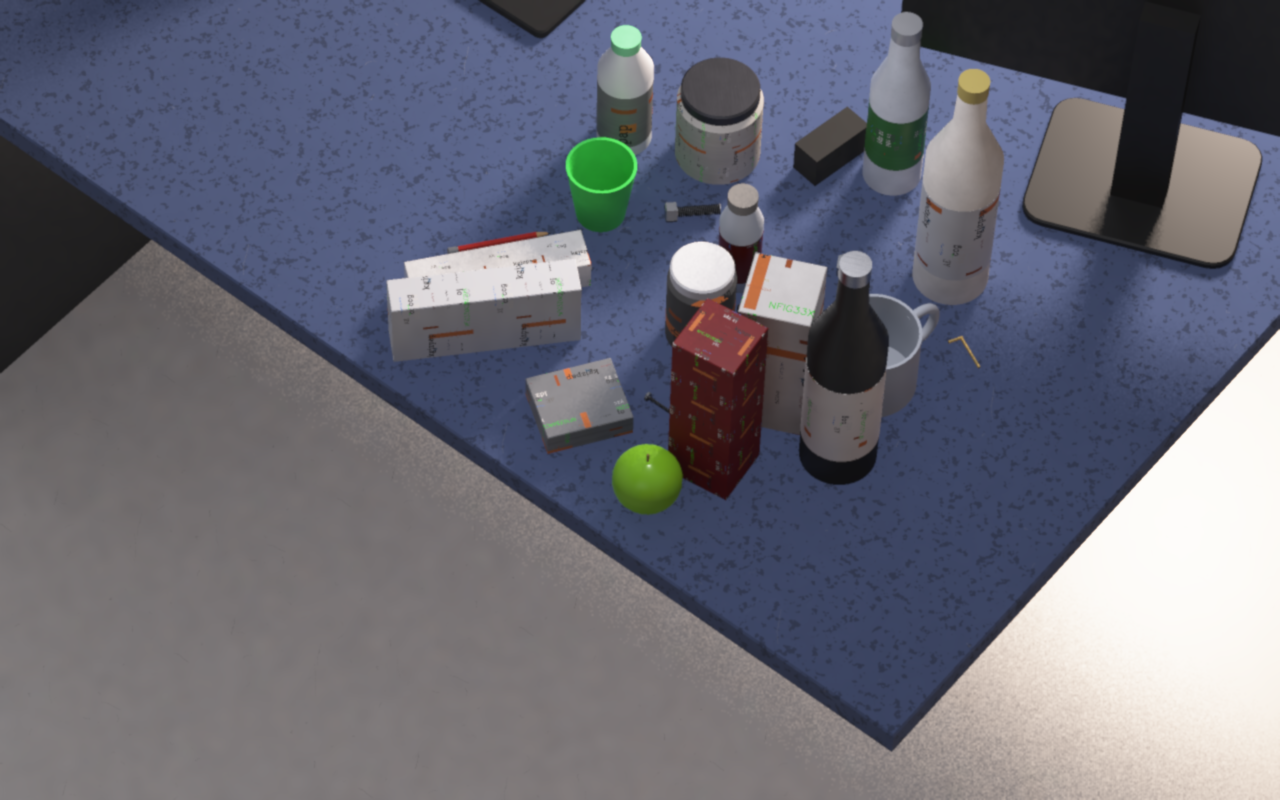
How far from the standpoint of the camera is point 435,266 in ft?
14.19

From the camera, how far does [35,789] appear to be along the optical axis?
4.87 metres

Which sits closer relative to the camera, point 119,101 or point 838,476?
point 838,476

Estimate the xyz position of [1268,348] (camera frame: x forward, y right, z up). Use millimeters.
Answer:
(5250, 753, 62)

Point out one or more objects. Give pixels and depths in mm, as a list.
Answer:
- bottle [898, 112]: 4327 mm

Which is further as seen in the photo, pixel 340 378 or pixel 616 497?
pixel 340 378

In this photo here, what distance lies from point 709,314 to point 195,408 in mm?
1240

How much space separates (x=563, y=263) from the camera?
14.014 feet

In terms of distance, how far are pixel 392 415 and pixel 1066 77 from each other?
1141 mm

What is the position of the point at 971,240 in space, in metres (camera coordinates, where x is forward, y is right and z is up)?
(4.272, 0.323, 0.155)

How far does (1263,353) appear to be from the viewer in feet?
17.21

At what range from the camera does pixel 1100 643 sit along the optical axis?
5.00m

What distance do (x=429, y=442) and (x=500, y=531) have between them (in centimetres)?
15.1

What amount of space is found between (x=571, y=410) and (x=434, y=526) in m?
0.87

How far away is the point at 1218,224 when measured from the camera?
14.460 feet

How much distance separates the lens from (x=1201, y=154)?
4.46 m

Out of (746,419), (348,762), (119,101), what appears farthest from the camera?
(348,762)

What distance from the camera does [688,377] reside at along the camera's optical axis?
4090mm
